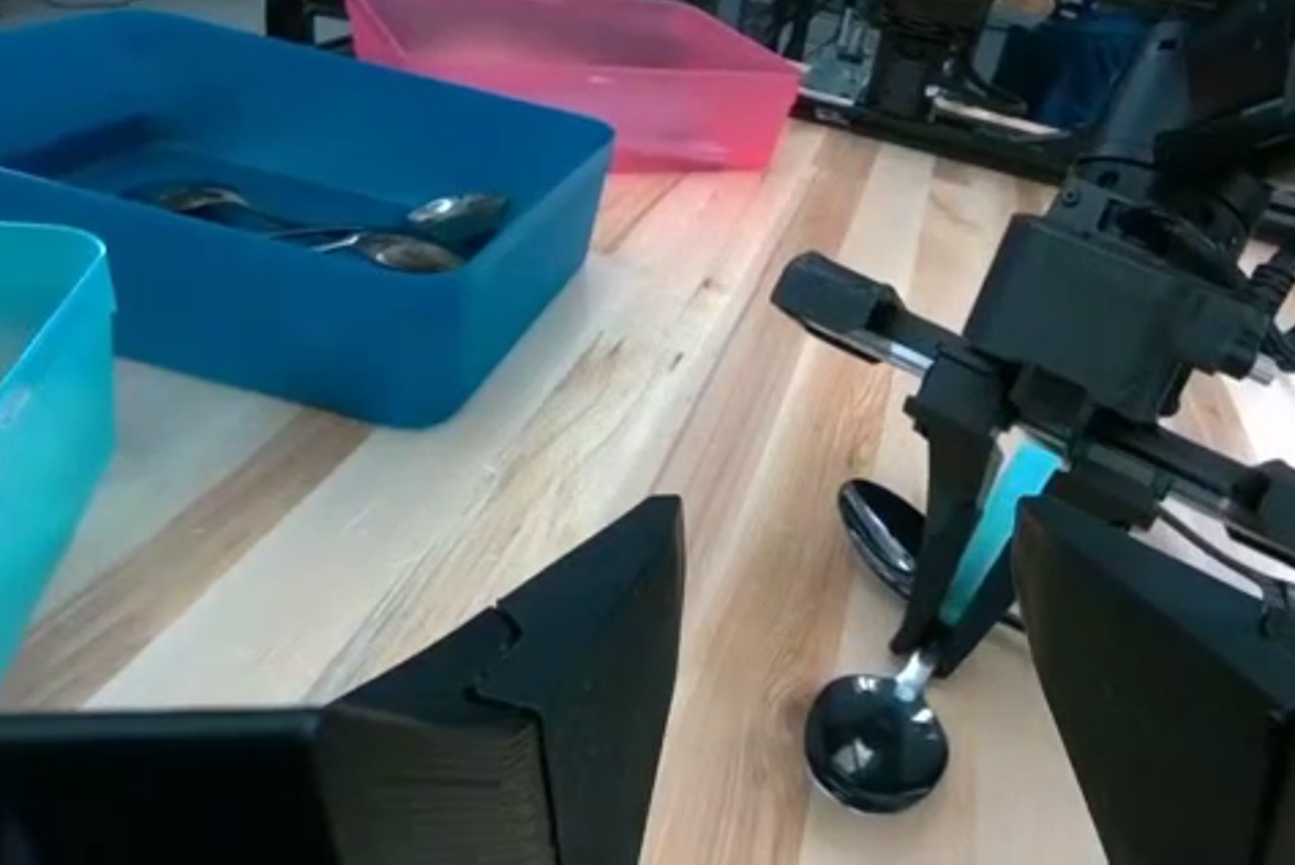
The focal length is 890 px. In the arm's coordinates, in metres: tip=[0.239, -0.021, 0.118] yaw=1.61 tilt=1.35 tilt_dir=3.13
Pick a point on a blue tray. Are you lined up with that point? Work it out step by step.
Blue tray: pixel (1, 290)
Where the gripper would land if lowered vertically: below the picture
Offset right in the picture ≈ -0.218 m
Offset up in the picture ≈ 0.144 m
Picture right, in the arm's axes = (cos(yaw), sin(yaw)) = (cos(1.61), sin(1.61)) = (-0.039, 0.999)
Picture up, in the arm's axes = (-sin(yaw), cos(yaw)) = (-0.999, -0.039)
Move = offset right × picture right + offset up × picture up = -0.218 × (-0.039, 0.999) + 0.144 × (-0.999, -0.039) = (-0.135, -0.223) m
Target = tip + move = (0.239, -0.021) + (-0.135, -0.223) = (0.104, -0.244) m
Distance to move = √((-0.135)² + (-0.223)²) = 0.261 m
Lined up (within 0.02 m)? 0.261 ≥ 0.02, so no
